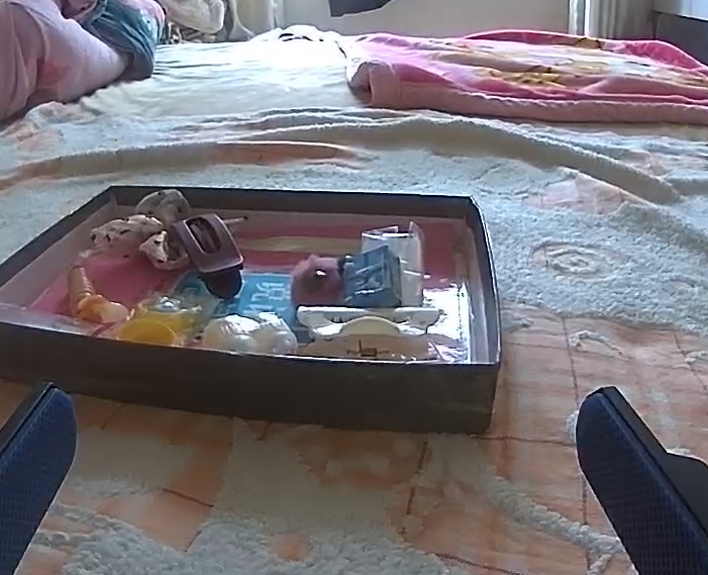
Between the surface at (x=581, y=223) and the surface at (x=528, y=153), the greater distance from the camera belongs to the surface at (x=528, y=153).
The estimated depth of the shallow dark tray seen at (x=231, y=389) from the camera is 28.7 centimetres.
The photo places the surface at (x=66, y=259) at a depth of 42.7 centimetres.
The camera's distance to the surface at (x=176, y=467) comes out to 26.1 centimetres.
